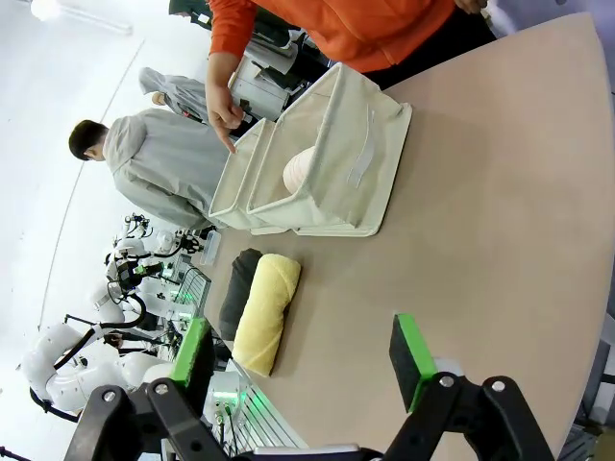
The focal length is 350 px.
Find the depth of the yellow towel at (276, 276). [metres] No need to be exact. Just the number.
0.61

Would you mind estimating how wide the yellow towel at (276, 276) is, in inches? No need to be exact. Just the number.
3

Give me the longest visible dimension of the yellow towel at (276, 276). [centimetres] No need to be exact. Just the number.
21

